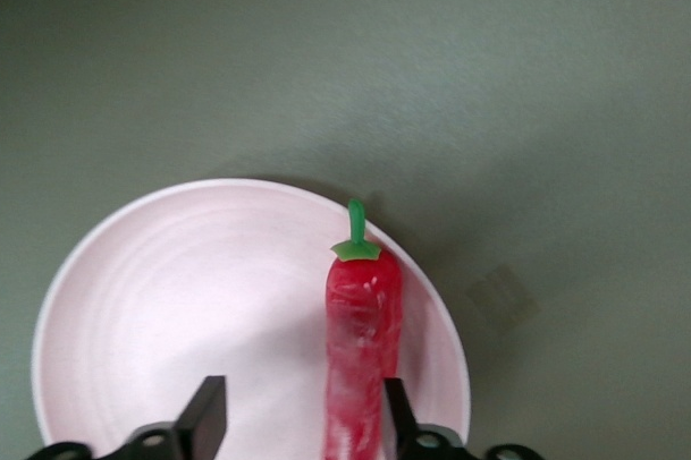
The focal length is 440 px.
Input: How big is the sideways gap from the hand to the plate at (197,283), and which way? Tell me briefly.
Output: Roughly 5.3 centimeters left for the plate.
Input: Does the hand have to go higher or lower in its camera image to point at the plate? Tell me briefly.
Output: Up, toward the plate.
Input: Ignoring left-right and up-down, how far ahead of the fingers along the tool axis is the plate? Tell me briefly.
Output: 4.8 centimeters or so.
